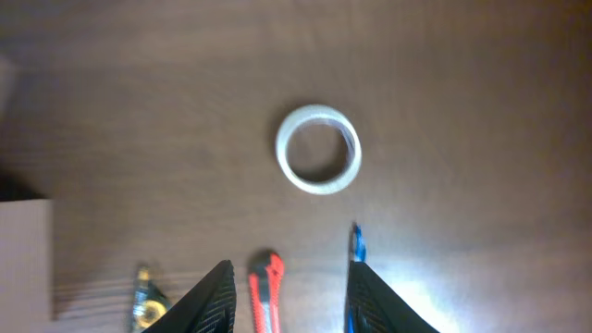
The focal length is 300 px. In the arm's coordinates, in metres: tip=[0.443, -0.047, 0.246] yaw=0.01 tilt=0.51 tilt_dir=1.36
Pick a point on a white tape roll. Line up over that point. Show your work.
White tape roll: at (311, 115)
Where the gripper would land: (268, 211)
Error right in the image ≈ 0.047 m
Error up in the image ≈ 0.109 m
Image right, in the arm's axes = (cos(yaw), sin(yaw)) = (cos(0.01), sin(0.01)) = (1.000, 0.010)
Image up, in the arm's axes = (-sin(yaw), cos(yaw)) = (-0.010, 1.000)
Move = error right · image right + error up · image up = 0.047 · (1.000, 0.010) + 0.109 · (-0.010, 1.000) = (0.046, 0.109) m
New position = tip + move = (0.443, -0.047) + (0.046, 0.109) = (0.489, 0.062) m
Length of the move = √(0.046² + 0.109²) = 0.118 m
Already lined up (within 0.02 m)? 0.118 ≥ 0.02, so no
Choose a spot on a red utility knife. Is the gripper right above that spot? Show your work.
Red utility knife: at (265, 274)
Where the gripper would land: (268, 211)
Error right in the image ≈ -0.003 m
Error up in the image ≈ -0.069 m
Image right, in the arm's axes = (cos(yaw), sin(yaw)) = (cos(0.01), sin(0.01)) = (1.000, 0.010)
Image up, in the arm's axes = (-sin(yaw), cos(yaw)) = (-0.010, 1.000)
Move = error right · image right + error up · image up = -0.003 · (1.000, 0.010) + (-0.069) · (-0.010, 1.000) = (-0.002, -0.069) m
New position = tip + move = (0.443, -0.047) + (-0.002, -0.069) = (0.441, -0.116) m
Length of the move = √((-0.002)² + (-0.069)²) = 0.069 m
Lined up (within 0.02 m)? 0.069 ≥ 0.02, so no
